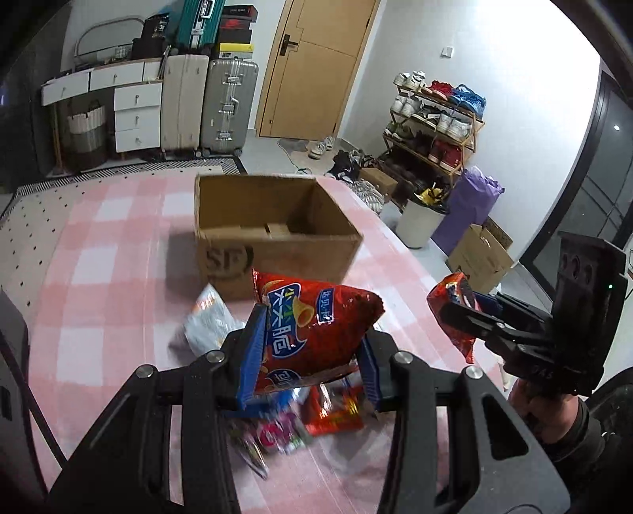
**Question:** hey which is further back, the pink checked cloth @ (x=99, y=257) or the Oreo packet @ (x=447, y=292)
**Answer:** the pink checked cloth

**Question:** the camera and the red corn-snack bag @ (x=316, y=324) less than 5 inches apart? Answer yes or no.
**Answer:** yes

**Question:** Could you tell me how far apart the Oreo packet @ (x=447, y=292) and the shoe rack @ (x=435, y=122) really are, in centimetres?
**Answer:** around 220.1 centimetres

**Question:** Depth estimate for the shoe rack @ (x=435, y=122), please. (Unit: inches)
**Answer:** around 69.4 inches

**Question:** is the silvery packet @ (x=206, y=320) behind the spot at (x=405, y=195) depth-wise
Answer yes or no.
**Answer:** no

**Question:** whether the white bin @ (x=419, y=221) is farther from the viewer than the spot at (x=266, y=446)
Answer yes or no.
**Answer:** yes

